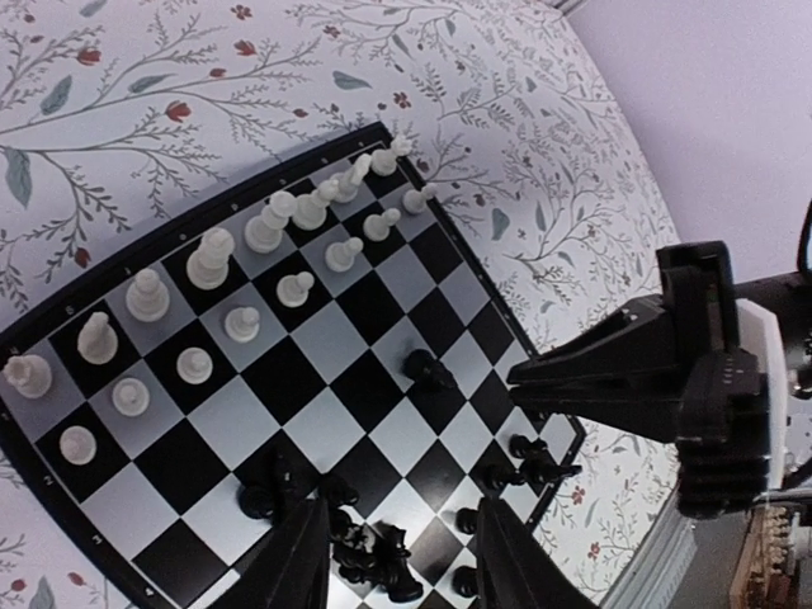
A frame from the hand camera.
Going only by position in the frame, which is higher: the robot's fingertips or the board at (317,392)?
the board at (317,392)
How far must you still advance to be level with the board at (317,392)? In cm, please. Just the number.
10.1
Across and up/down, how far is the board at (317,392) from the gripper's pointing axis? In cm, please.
left 4.2, down 4.1
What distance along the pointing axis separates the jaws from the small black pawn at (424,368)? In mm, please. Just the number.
137
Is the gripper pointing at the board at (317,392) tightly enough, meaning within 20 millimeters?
no
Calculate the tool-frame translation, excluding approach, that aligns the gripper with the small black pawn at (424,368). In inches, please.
right 0.4, down 2.0
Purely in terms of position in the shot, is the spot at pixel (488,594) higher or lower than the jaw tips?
lower
